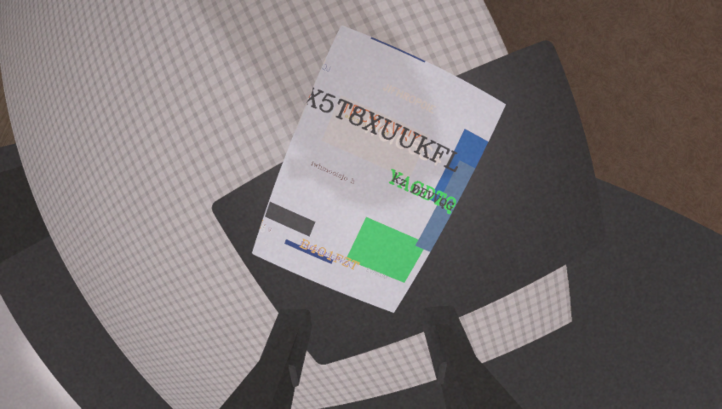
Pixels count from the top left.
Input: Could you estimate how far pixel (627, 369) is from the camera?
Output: 149.8cm
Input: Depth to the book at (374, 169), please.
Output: 26.5cm
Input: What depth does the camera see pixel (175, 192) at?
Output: 32.0cm
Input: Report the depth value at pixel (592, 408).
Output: 162.4cm
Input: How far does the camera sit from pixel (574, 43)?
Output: 51.9cm
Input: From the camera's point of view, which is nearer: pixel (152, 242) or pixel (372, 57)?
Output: pixel (372, 57)
